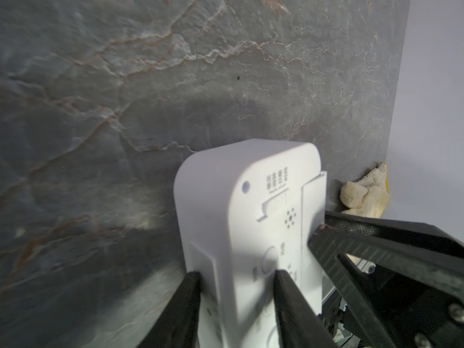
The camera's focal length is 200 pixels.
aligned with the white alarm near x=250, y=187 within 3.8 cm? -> No
